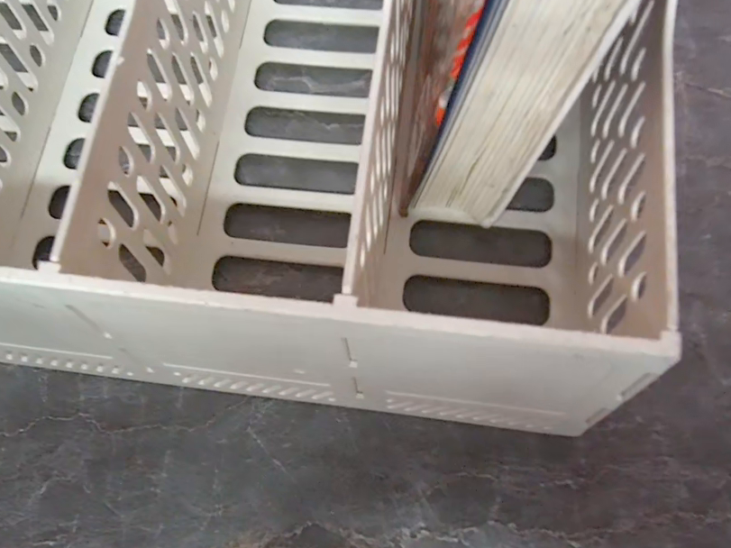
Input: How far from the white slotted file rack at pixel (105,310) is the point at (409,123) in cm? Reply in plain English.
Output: The white slotted file rack at pixel (105,310) lies at a distance from the point at (409,123) of about 13.2 cm.
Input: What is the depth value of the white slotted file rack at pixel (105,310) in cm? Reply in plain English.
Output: The estimated depth of the white slotted file rack at pixel (105,310) from the camera is 17.0 cm.
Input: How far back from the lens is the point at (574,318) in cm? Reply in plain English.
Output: From the look of it, the point at (574,318) is 23.7 cm from the camera.
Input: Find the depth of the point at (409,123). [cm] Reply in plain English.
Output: The camera's distance to the point at (409,123) comes out to 24.3 cm.
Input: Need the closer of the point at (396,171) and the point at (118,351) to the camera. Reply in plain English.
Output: From the camera's viewpoint, the closer of the point at (396,171) and the point at (118,351) is the point at (118,351).
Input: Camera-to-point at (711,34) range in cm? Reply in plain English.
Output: Looking through the camera, the point at (711,34) is about 29.4 cm away.
